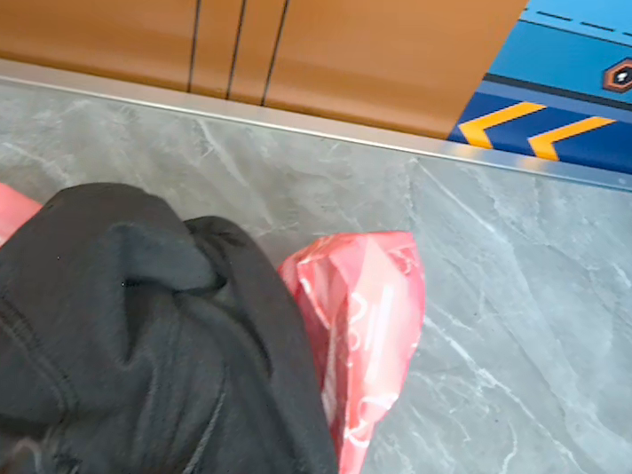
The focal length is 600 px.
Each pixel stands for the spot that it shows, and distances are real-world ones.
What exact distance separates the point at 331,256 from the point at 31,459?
22.7 cm

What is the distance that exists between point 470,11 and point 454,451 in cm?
33.3

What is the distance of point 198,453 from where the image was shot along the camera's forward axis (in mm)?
296

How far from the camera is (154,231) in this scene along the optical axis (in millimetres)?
338

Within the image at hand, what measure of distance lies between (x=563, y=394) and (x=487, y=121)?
260 millimetres

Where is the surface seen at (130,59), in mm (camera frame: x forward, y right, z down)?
(554, -172, -158)

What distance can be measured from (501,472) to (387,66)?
0.333 meters

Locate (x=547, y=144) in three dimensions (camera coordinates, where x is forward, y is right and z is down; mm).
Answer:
(645, 260, -99)

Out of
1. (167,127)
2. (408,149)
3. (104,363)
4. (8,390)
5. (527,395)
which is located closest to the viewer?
(104,363)

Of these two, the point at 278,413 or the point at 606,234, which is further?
the point at 606,234

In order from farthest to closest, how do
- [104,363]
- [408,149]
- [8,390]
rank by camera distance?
[408,149] > [8,390] > [104,363]

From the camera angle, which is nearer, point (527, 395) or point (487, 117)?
point (527, 395)

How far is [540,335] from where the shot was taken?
528mm

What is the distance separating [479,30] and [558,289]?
236 millimetres

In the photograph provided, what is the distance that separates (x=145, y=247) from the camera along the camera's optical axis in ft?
1.099

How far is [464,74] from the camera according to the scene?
559 mm

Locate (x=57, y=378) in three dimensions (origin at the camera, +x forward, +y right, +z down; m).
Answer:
(0.319, -0.127, 0.062)

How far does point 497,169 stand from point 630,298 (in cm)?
17.0

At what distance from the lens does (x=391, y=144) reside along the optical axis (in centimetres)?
59.0

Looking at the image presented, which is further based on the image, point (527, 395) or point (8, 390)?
point (527, 395)

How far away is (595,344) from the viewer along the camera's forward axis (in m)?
0.535

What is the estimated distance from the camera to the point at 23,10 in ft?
1.671

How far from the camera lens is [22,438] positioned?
12.53 inches
